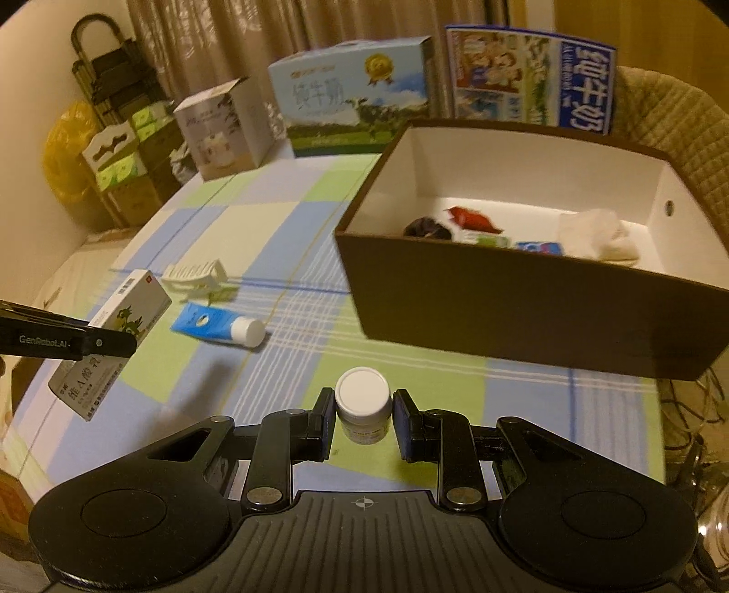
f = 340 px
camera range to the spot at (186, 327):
36.1 centimetres.
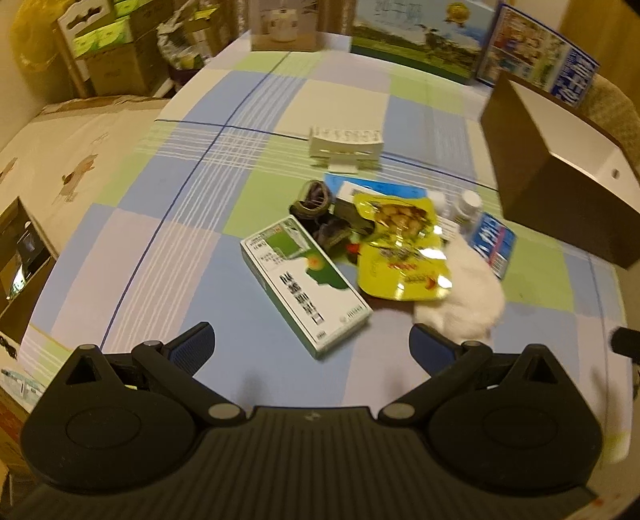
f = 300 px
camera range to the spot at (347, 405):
21.7 centimetres.
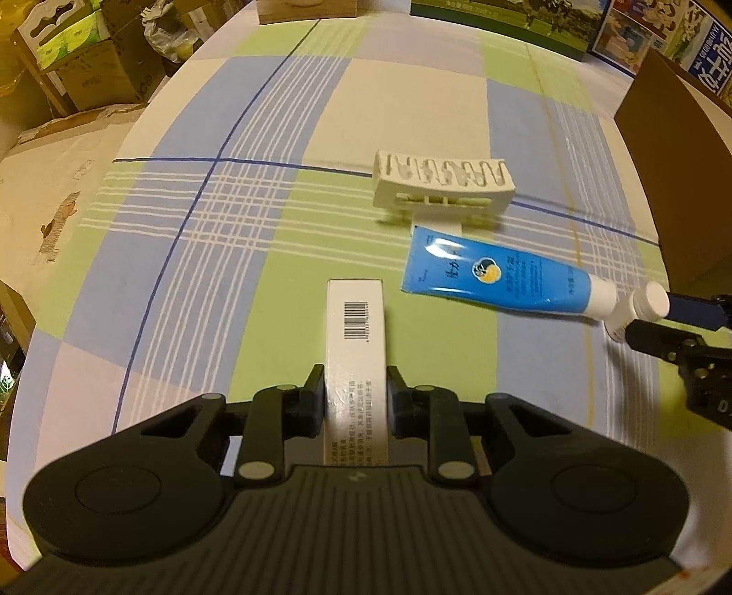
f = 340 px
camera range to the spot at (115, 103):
73.3 centimetres.
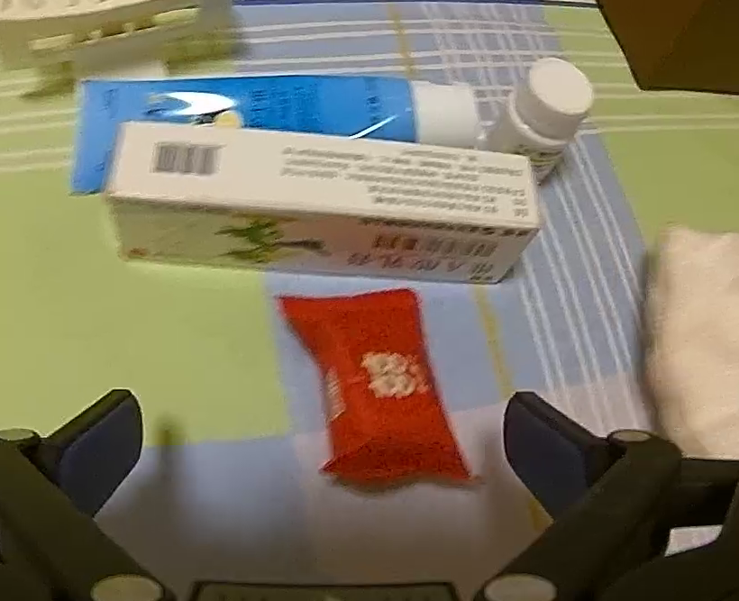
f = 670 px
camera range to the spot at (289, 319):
19.9 centimetres.
